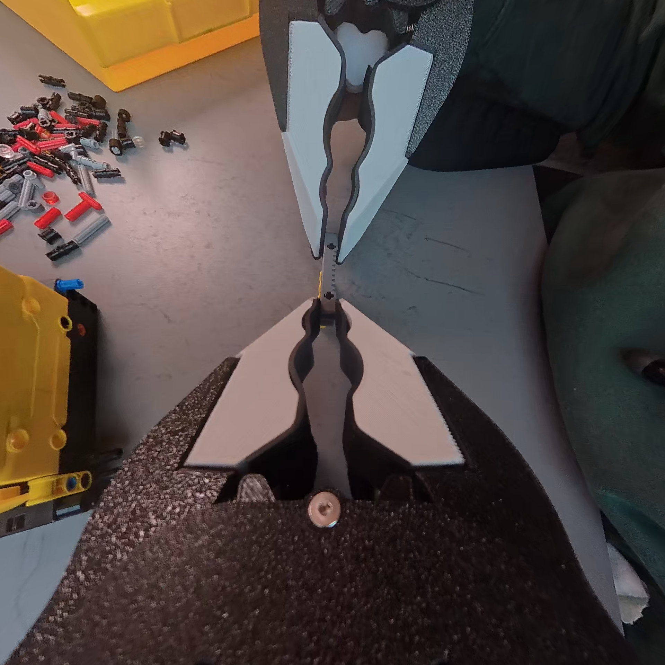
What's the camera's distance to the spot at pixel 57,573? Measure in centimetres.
The spot at pixel 57,573 sits about 11.8 centimetres away.
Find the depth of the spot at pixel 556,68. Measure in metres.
Maybe 0.213 metres.
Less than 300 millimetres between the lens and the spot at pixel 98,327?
Yes
